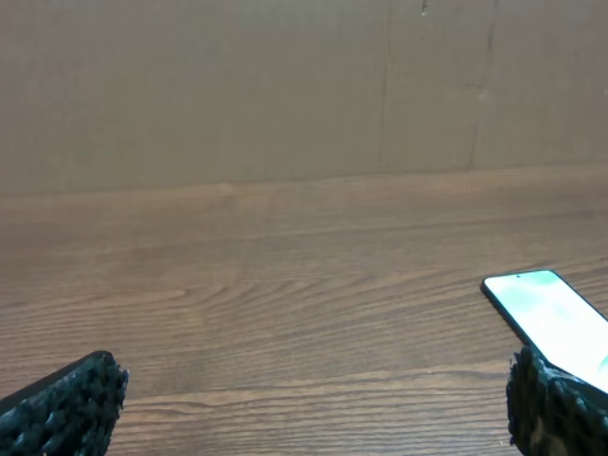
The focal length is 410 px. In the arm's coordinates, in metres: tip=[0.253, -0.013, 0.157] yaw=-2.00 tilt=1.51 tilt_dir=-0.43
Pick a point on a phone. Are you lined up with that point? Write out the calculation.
Phone: pixel (589, 340)
Spot straight below the gripper: below the image
Gap right in the image ≈ 0.208 m
Gap up in the image ≈ 0.168 m
Image right, in the arm's axes = (cos(yaw), sin(yaw)) = (cos(-2.00), sin(-2.00)) = (-0.416, -0.909)
Image up, in the arm's axes = (-sin(yaw), cos(yaw)) = (0.909, -0.416)
Move = gap right × image right + gap up × image up = 0.208 × (-0.416, -0.909) + 0.168 × (0.909, -0.416) = (0.066, -0.259) m
New position = tip + move = (0.253, -0.013) + (0.066, -0.259) = (0.319, -0.272) m
Length of the move = √(0.066² + (-0.259)²) = 0.267 m
Lined up (within 0.02 m)? 0.267 ≥ 0.02, so no
